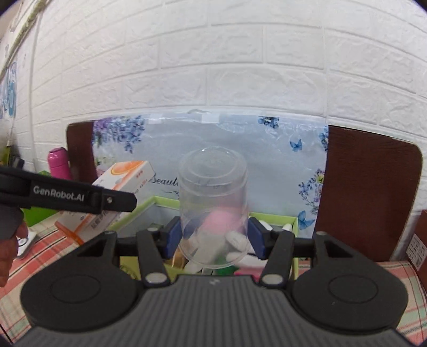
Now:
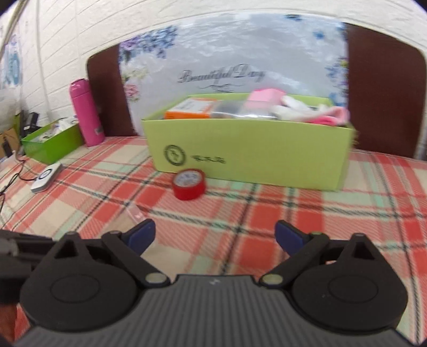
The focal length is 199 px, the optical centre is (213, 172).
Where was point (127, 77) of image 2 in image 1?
[99, 162]
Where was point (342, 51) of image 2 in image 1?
[319, 164]
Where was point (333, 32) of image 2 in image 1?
[313, 140]
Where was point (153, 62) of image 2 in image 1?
[121, 154]
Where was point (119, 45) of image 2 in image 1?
[93, 123]
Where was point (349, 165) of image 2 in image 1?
hidden
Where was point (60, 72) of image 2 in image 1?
[46, 126]
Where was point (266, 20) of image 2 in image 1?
[237, 125]
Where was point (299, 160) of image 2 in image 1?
hidden
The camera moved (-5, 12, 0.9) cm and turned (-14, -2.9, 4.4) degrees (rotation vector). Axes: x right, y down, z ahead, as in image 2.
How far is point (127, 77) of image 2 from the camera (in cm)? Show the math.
Match in image 1: (99, 162)
Lens distortion: too large to triangulate
Depth ≈ 40.6 cm
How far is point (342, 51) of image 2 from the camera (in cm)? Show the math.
Match in image 1: (319, 164)
Lens distortion: too large to triangulate
Depth ≈ 24.4 cm
